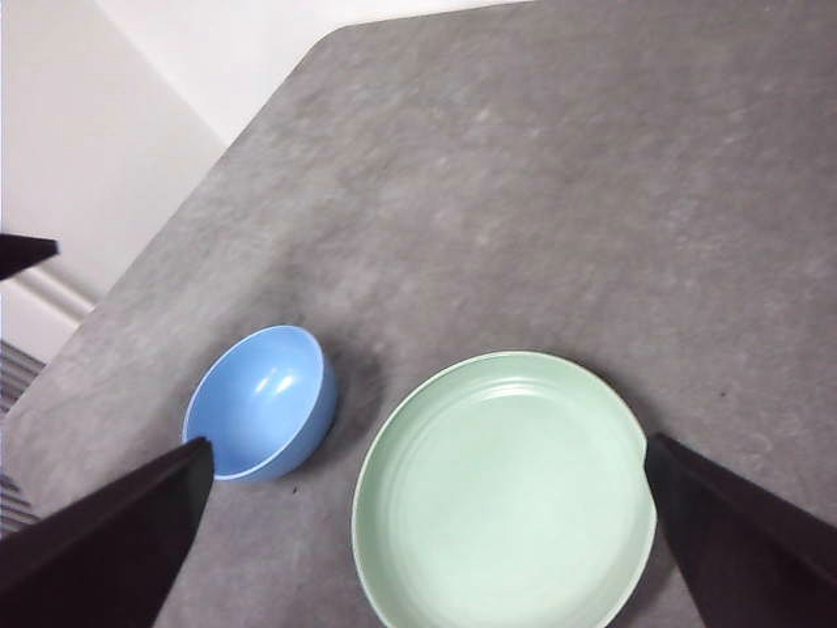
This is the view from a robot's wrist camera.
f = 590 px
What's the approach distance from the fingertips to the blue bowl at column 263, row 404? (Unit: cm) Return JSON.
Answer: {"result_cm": 35.2}
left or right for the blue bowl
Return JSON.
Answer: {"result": "left"}
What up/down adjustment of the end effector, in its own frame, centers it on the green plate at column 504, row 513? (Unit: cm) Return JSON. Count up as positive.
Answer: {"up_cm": -18.2}
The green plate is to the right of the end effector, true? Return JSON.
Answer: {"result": true}
